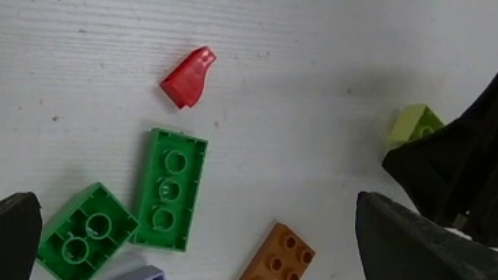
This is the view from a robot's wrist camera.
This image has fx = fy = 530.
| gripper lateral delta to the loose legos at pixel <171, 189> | 0.7 inches to the left. |
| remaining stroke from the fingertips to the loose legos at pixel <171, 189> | 3.4 inches. |
